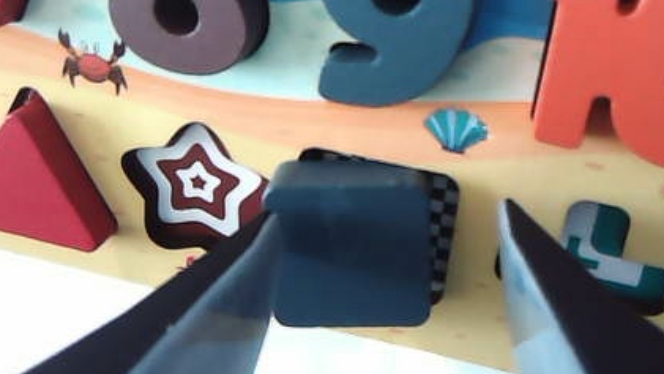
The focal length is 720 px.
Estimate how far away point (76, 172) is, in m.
0.158
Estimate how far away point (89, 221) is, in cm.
15.9
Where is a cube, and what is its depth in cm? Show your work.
Location: (354, 240)
Edge pixels: (348, 161), (348, 325)
Apparent size = 325 − 161 = 164 px
Actual size ≈ 3.3 cm
Depth = focal length × actual size / apparent size = 720 × 3.3 / 164 = 14.5 cm
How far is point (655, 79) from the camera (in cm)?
12.1
